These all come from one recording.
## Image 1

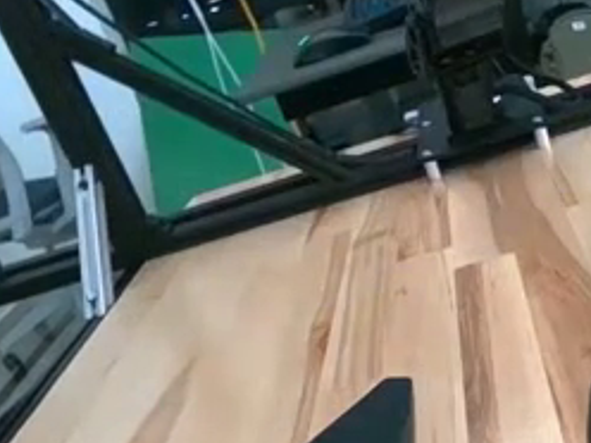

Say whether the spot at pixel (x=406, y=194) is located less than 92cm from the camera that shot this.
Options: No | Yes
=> Yes
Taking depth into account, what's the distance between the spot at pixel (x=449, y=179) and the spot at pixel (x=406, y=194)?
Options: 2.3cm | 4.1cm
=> 4.1cm
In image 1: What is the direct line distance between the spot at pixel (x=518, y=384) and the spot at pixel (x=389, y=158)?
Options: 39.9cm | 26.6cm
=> 39.9cm
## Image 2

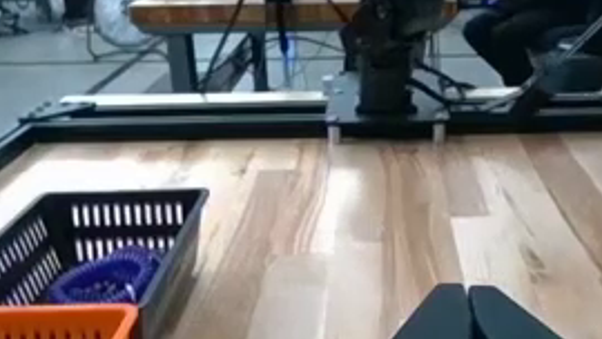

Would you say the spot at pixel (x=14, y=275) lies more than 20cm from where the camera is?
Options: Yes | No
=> Yes
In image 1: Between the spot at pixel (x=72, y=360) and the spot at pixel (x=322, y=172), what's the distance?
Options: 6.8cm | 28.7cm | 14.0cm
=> 28.7cm
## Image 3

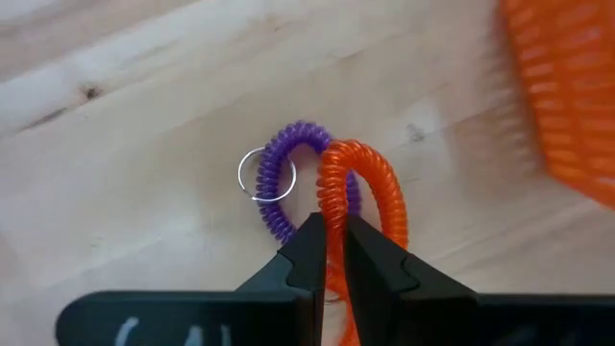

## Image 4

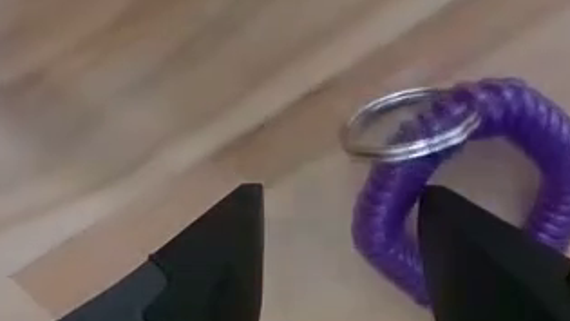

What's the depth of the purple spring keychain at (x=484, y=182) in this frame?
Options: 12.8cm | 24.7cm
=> 12.8cm
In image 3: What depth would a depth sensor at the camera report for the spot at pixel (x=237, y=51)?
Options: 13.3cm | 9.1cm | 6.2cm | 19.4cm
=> 13.3cm
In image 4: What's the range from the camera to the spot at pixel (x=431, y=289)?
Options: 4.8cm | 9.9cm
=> 9.9cm
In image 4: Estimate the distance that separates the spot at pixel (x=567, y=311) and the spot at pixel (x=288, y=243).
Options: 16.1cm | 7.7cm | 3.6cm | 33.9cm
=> 7.7cm
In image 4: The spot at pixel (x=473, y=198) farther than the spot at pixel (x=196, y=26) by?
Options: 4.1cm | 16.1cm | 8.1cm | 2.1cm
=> 2.1cm
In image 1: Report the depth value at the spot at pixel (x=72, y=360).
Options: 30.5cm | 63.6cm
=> 63.6cm
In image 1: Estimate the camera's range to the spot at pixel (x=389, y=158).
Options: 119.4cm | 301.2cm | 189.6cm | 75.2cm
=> 75.2cm
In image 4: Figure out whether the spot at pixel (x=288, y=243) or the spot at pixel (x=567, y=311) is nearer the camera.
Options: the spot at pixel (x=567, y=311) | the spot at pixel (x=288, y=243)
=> the spot at pixel (x=567, y=311)
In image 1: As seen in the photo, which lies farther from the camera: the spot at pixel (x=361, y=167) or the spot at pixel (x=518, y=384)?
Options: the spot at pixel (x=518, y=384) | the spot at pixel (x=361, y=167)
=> the spot at pixel (x=361, y=167)
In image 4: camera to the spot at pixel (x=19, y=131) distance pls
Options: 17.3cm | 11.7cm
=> 11.7cm
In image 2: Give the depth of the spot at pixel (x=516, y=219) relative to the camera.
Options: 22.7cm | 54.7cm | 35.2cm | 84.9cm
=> 54.7cm
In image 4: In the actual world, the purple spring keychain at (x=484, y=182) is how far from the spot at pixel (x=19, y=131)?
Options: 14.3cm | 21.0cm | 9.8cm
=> 9.8cm
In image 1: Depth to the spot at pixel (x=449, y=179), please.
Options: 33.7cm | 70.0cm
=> 70.0cm
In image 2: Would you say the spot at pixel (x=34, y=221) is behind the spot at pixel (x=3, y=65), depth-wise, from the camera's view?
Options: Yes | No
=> No
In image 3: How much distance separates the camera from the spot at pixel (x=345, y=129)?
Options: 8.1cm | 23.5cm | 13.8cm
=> 13.8cm
